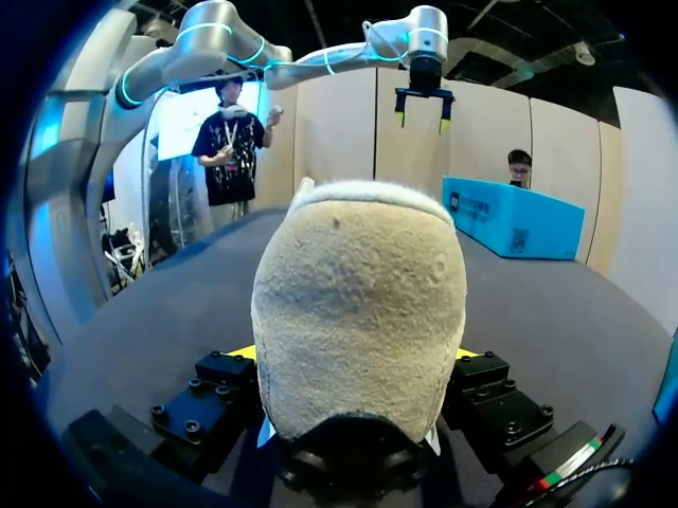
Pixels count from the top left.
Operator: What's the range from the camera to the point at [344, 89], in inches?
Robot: Around 54.0 in.
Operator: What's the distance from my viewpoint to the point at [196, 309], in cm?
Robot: Roughly 19.2 cm from the viewpoint.
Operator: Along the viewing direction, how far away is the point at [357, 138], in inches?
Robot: That's 58.6 in.
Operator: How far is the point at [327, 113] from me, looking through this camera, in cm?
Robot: Depth: 151.6 cm.
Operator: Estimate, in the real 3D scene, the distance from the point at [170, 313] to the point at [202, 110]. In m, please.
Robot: Around 2.157 m.
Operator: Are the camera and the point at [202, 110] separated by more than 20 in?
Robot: Yes
